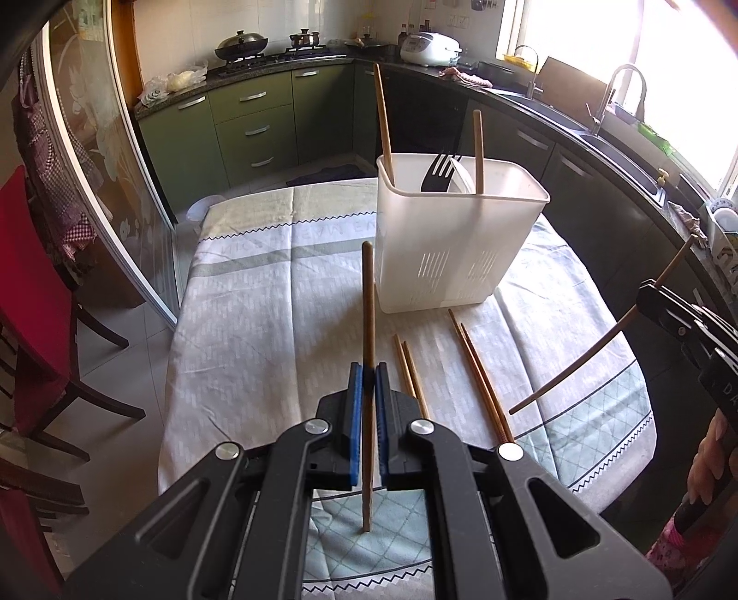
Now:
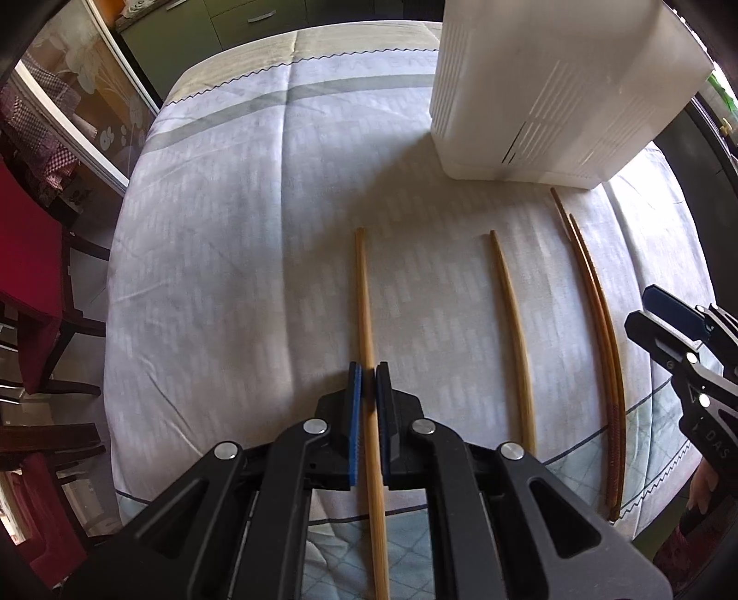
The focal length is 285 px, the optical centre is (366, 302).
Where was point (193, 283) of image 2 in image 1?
[243, 368]
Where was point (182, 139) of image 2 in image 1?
[223, 273]
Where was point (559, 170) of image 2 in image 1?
[449, 298]
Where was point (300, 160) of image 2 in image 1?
[302, 303]
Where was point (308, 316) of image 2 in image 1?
[309, 387]
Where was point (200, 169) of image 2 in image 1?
[240, 299]
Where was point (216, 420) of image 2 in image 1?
[255, 441]
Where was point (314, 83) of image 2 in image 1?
[307, 245]
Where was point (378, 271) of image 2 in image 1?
[344, 365]
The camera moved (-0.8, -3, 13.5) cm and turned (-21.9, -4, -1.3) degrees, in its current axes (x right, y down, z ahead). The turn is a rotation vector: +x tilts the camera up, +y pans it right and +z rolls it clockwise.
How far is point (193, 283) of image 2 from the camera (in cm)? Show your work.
Same point in image 1: (243, 368)
Lens distortion: too large to triangulate
Depth by eye ≈ 14.0 cm
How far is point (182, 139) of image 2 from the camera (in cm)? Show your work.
Same point in image 1: (223, 273)
Lens distortion: too large to triangulate
Depth by eye ≈ 16.8 cm
